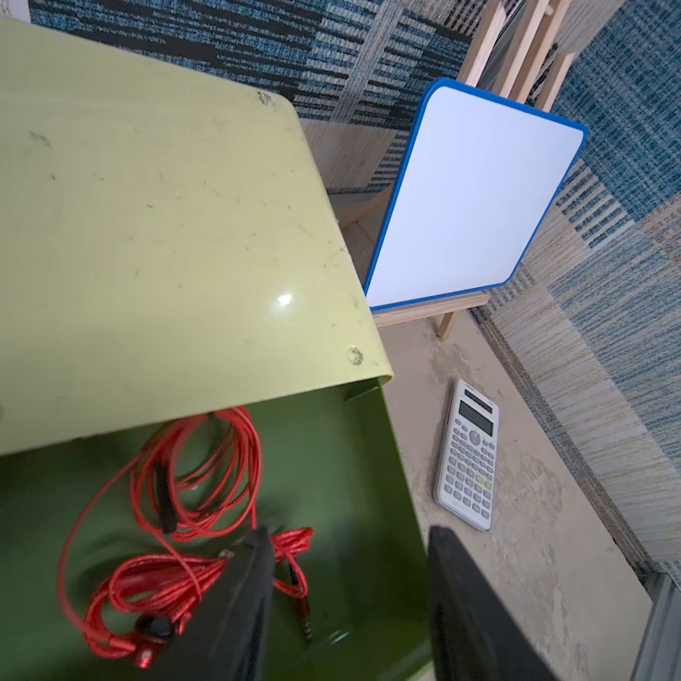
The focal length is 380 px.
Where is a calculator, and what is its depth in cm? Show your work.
Position in the image: (469, 456)
Edge pixels: (461, 519), (475, 389)
Apparent span = √((475 − 461)² + (519 − 389)²) = 131 px
Actual span ≈ 16.8 cm
Depth = focal length × actual span / apparent span = 380 × 16.8 / 131 = 48.7 cm
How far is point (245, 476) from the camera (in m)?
0.203
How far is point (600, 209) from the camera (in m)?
0.527
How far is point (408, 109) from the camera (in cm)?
56.8
